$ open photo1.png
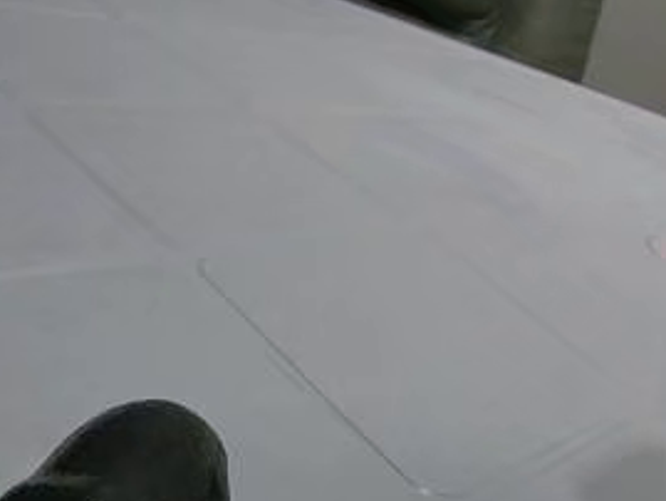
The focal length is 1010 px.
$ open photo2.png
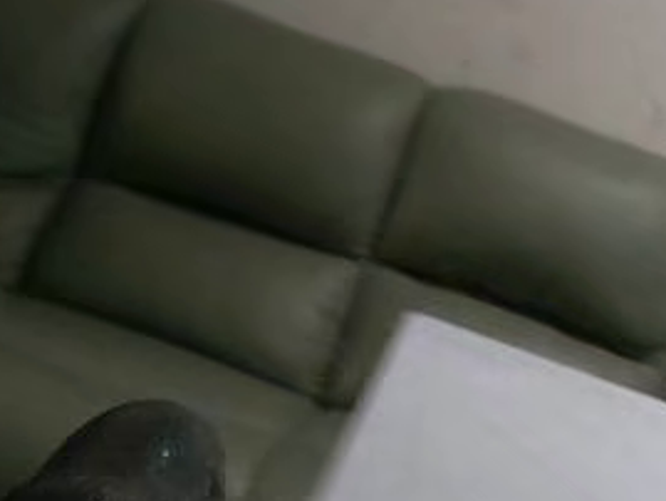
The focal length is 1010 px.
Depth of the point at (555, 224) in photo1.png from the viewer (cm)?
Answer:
approximately 43.8 centimeters
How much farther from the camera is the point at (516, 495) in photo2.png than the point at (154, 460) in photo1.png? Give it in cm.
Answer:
44.5 centimeters
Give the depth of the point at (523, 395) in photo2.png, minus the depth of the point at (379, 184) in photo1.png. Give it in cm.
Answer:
33.4 centimeters
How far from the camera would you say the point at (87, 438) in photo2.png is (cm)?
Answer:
approximately 9.0 centimeters
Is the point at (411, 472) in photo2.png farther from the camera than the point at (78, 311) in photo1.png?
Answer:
yes
